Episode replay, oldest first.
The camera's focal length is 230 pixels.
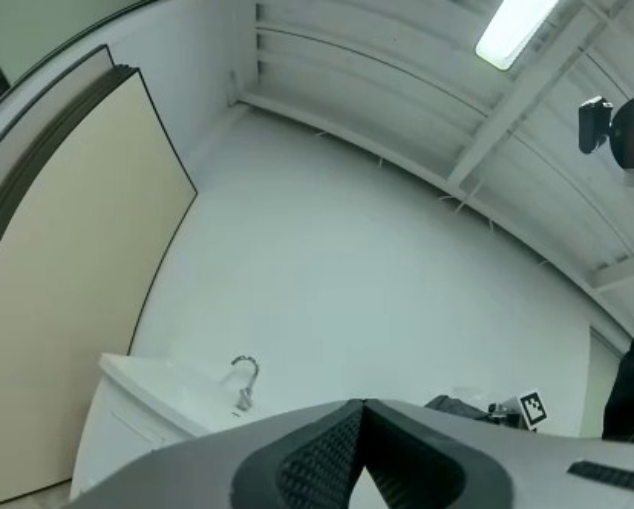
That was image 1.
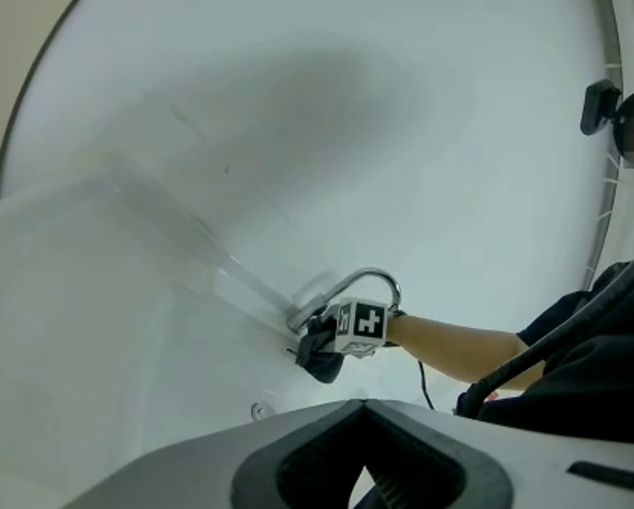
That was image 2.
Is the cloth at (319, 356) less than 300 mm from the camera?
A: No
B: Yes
A
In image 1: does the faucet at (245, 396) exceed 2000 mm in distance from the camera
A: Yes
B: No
B
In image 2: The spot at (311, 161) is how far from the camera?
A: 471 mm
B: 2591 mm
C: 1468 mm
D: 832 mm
A
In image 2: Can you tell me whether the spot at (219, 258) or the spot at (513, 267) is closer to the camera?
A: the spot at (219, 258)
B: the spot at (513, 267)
A
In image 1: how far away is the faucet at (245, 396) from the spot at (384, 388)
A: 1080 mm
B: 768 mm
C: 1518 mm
B
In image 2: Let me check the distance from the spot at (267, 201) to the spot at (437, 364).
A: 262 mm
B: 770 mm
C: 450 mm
C
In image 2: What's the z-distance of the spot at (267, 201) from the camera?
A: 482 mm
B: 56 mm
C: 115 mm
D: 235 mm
A
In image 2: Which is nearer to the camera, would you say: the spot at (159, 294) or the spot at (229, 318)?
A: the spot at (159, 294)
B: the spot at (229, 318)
A
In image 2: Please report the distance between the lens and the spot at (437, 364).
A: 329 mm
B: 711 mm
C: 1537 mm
A
